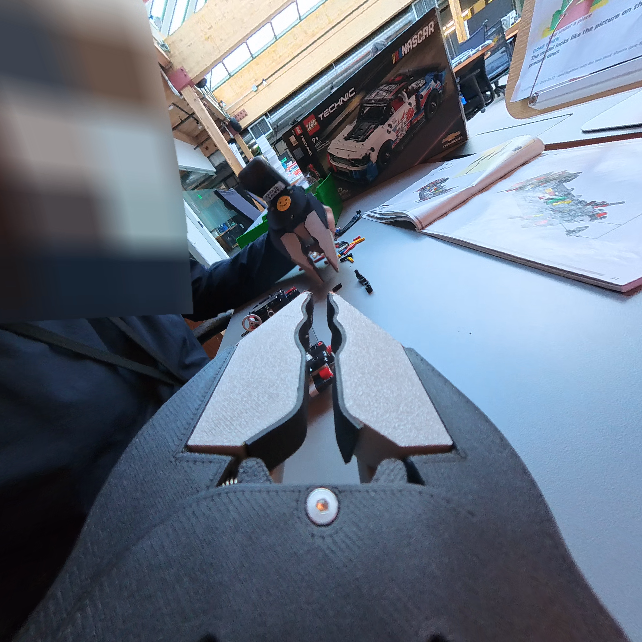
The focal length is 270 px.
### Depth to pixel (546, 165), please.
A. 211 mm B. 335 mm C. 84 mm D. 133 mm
B.

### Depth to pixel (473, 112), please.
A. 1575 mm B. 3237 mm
B.

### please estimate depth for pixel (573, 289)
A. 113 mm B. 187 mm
B.

